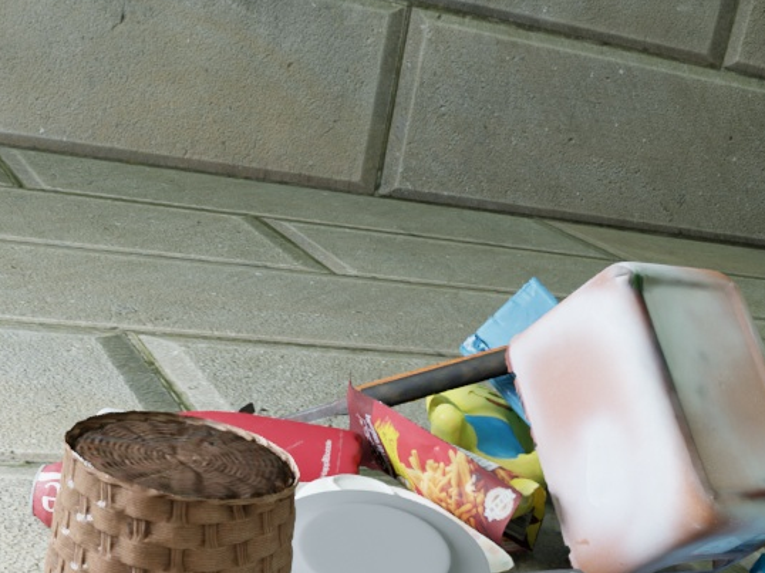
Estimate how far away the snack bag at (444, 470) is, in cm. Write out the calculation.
Edges: (344, 408), (543, 517)
True span across the line of sight ≈ 20.5 cm
Span in the image = √((543 - 344)² + (517 - 408)²) = 227 px
Focal length ≈ 1300 px
Distance = focal length × true span / span in the image = 1300 × 20.5 / 227 = 117.4 cm
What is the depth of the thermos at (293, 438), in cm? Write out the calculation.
Edges: (180, 413), (362, 443)
True span across the line of sight ≈ 16.6 cm
Span in the image = √((362 - 180)² + (443 - 413)²) = 184 px
Distance = focal length × true span / span in the image = 1300 × 16.6 / 184 = 117.3 cm
